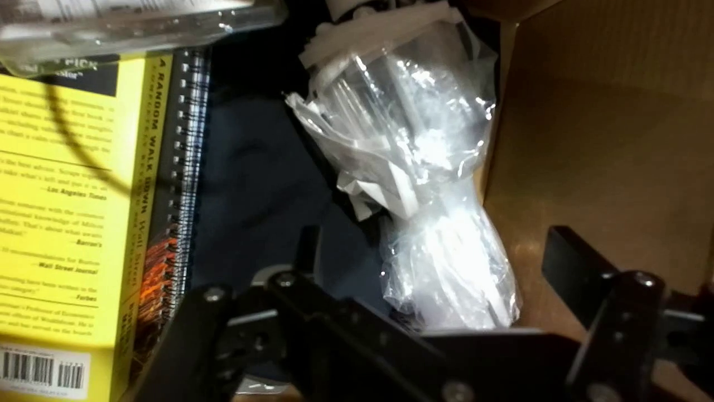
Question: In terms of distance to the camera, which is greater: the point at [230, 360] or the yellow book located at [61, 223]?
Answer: the yellow book located at [61, 223]

